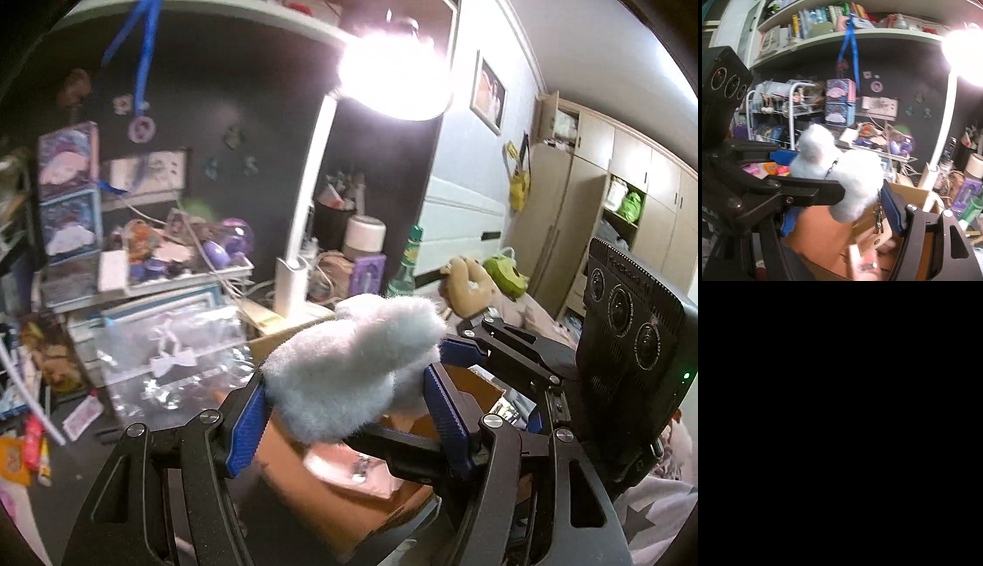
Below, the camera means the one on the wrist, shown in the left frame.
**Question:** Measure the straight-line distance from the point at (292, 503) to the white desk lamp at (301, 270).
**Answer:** They're about 41 centimeters apart.

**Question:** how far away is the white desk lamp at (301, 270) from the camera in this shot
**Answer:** Looks like 48 centimeters.

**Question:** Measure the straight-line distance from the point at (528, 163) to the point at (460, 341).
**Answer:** ~251 centimeters

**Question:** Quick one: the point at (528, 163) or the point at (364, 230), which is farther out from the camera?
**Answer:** The point at (528, 163) lies farther out.

